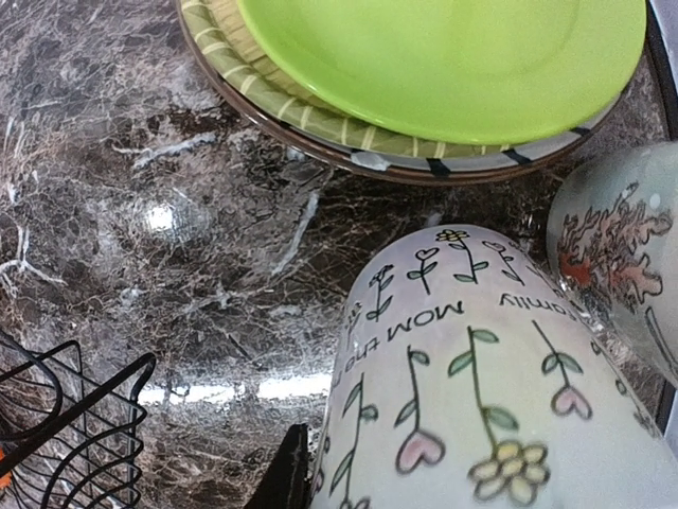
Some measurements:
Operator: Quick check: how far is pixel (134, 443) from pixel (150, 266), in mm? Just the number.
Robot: 129
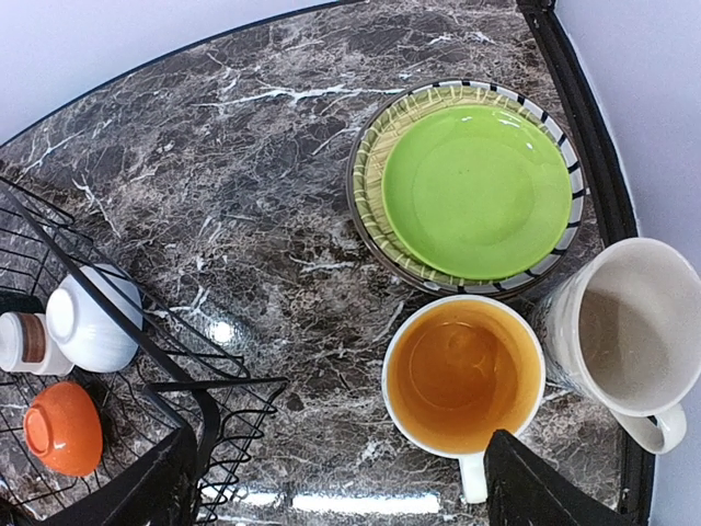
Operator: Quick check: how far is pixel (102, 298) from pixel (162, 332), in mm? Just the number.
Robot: 169
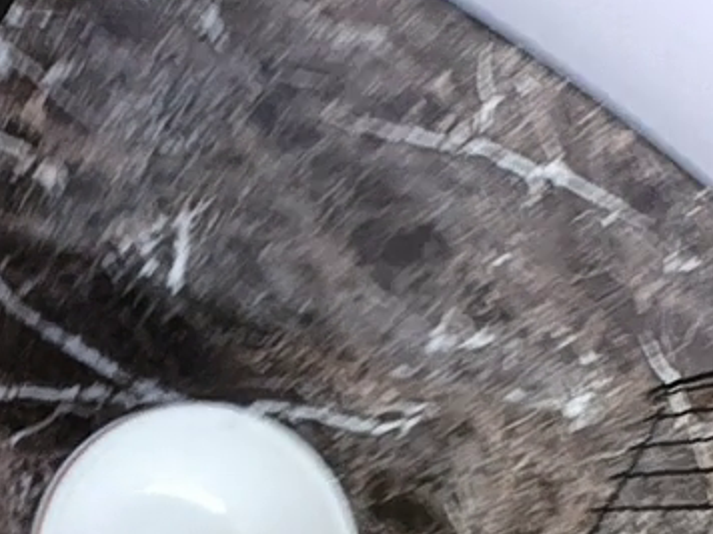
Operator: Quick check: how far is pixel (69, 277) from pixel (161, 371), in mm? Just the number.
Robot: 59
